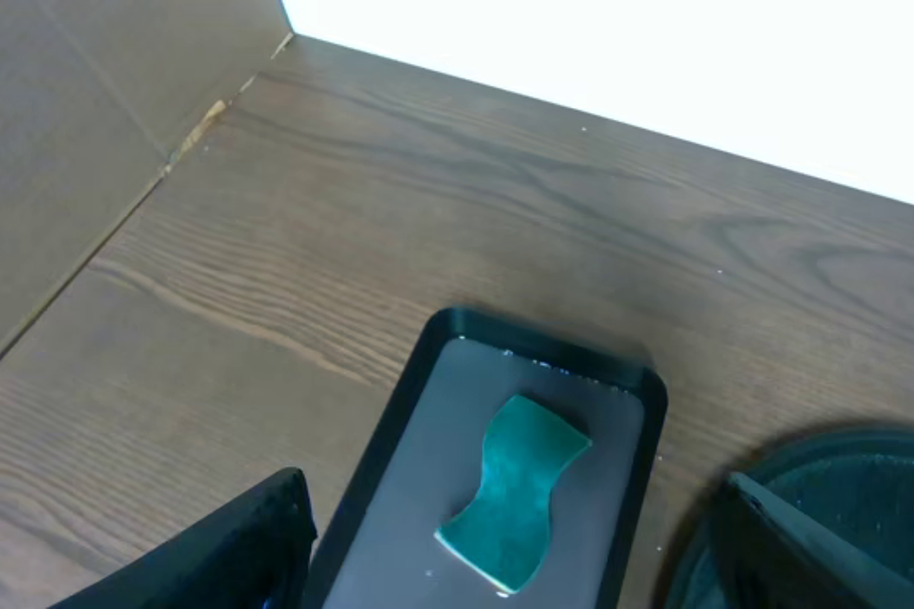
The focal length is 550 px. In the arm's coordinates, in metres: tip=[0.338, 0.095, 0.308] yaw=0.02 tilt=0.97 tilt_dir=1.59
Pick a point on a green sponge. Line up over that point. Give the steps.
Green sponge: at (506, 572)
Where the gripper would land: (504, 580)
Gap right in the picture ≈ 0.002 m
Gap up in the picture ≈ 0.005 m
Picture right, in the arm's axes = (cos(yaw), sin(yaw)) = (cos(0.02), sin(0.02)) = (1.000, 0.020)
Picture up, in the arm's axes = (-sin(yaw), cos(yaw)) = (-0.020, 1.000)
Move = gap right × picture right + gap up × picture up = 0.002 × (1.000, 0.020) + 0.005 × (-0.020, 1.000) = (0.002, 0.005) m
New position = tip + move = (0.338, 0.095) + (0.002, 0.005) = (0.340, 0.100) m
Distance to move = √(0.002² + 0.005²) = 0.005 m
Already lined up (within 0.02 m)? 0.005 < 0.02, so yes
